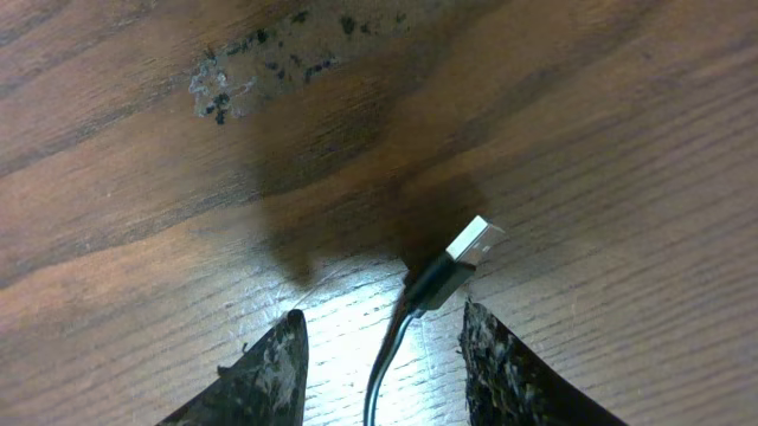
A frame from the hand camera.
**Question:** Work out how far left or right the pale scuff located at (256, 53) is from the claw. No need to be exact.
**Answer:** 3 centimetres left

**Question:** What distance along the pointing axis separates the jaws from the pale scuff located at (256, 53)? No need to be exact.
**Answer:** 3 centimetres

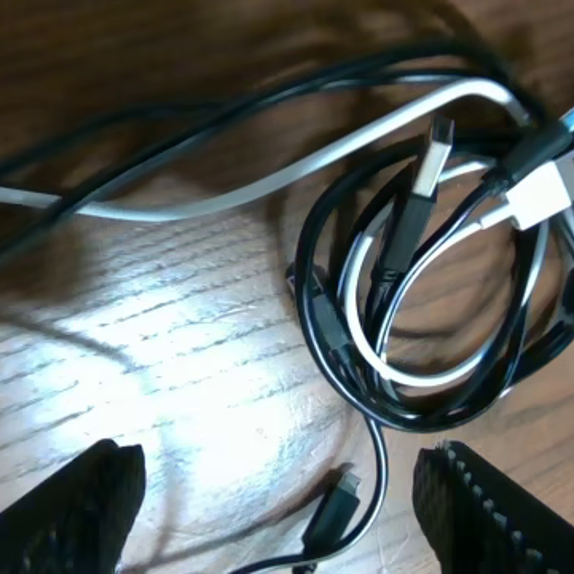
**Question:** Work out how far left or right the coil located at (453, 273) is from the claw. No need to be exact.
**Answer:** 5 centimetres right

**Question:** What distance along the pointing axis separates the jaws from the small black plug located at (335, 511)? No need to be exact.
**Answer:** 5 centimetres

